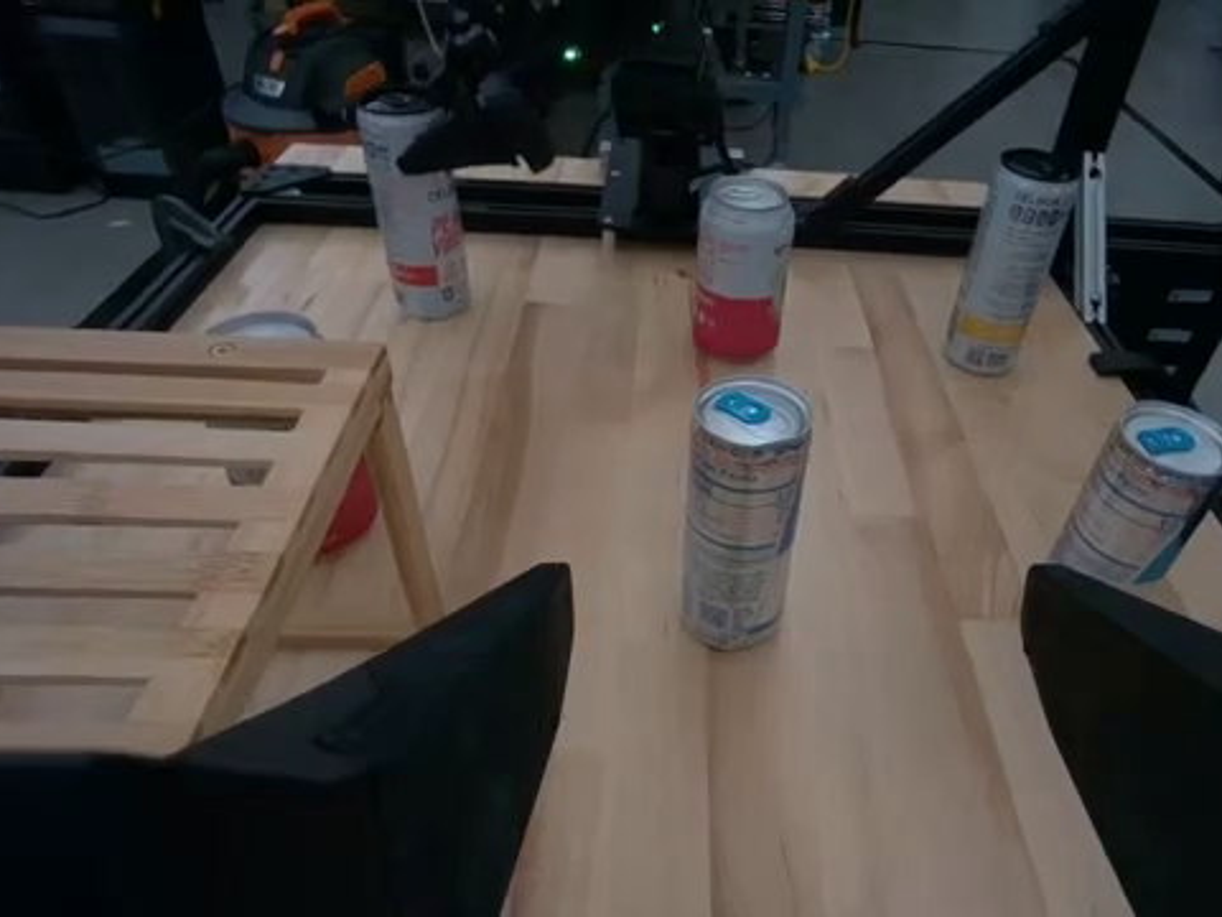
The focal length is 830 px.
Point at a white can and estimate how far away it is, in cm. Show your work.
Pixel: (418, 217)
Edges: (395, 93), (435, 319)
Size in the image = sqrt((435 - 395)^2 + (319 - 93)^2) = 230 px
True size: about 15.9 cm
Distance from the camera = focal length * true size / size in the image = 830 * 15.9 / 230 = 57.4 cm
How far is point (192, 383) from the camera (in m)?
0.28
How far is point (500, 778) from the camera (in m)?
0.08
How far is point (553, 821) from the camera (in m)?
0.35
